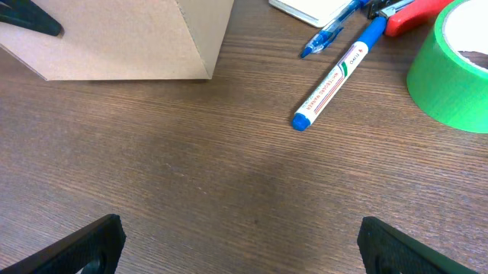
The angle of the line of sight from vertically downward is 31°.
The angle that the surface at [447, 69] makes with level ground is 88°.
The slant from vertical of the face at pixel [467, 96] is 0°.
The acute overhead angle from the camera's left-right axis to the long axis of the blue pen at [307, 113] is 49°.
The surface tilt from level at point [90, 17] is 86°.
